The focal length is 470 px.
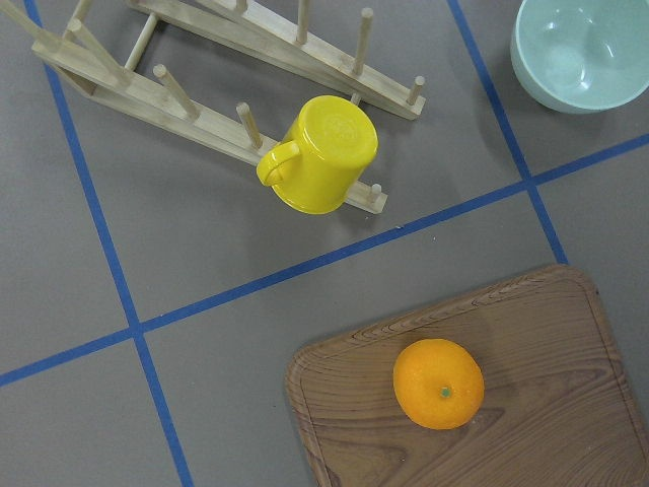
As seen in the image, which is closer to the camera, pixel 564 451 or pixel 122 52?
pixel 564 451

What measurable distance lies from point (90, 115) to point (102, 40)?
7.6 cm

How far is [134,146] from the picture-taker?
1.485ft

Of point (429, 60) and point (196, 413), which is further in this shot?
point (429, 60)

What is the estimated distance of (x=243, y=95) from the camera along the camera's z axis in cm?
45.9

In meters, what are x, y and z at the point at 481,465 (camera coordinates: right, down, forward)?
(0.140, 0.196, 0.419)

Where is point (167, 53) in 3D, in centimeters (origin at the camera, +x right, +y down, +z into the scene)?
(-15.4, -18.9, 46.2)

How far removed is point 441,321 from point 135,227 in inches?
11.79

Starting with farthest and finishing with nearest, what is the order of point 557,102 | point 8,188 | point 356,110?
point 8,188 → point 557,102 → point 356,110

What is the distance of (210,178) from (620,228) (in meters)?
0.401

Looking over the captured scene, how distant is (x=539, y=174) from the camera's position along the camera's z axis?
460 millimetres

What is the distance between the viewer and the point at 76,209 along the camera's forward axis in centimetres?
44.6

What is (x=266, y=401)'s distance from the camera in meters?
0.432

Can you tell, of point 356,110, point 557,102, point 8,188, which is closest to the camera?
point 356,110

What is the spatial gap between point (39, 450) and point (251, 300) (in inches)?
9.19

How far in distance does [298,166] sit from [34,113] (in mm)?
287

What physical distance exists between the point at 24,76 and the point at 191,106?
0.700ft

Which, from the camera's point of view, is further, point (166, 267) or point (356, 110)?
point (166, 267)

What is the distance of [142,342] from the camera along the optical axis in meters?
0.436

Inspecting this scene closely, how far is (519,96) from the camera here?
1.527ft

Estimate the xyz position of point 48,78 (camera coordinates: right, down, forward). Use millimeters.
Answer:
(-269, -163, 457)

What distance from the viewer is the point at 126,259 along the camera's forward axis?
44.3 cm

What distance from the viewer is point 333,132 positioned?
13.74 inches
